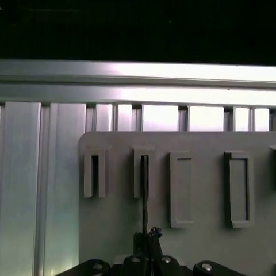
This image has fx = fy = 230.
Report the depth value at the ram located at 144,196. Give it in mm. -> Roughly 170 millimeters.
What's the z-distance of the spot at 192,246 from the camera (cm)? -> Roughly 18.8 centimeters.
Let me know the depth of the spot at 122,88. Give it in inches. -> Roughly 7.7 inches.
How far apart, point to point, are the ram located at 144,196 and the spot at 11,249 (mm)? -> Roughly 124 millimeters.
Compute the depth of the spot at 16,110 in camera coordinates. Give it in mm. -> Roughly 189 millimeters.
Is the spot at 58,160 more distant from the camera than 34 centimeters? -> No.
